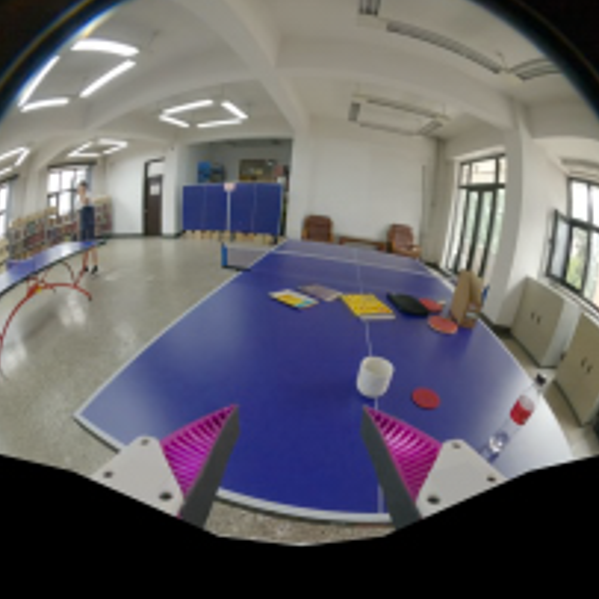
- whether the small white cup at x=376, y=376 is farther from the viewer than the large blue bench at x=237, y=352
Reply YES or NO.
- NO
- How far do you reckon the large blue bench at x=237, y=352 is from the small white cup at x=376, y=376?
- about 44.5cm
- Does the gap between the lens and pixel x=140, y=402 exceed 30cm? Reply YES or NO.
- YES
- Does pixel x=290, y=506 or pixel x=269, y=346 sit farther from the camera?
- pixel x=269, y=346
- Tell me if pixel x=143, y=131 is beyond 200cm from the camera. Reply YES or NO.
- YES
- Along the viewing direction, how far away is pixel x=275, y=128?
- about 575.5cm
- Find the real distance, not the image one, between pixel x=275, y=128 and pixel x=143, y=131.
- about 351.4cm
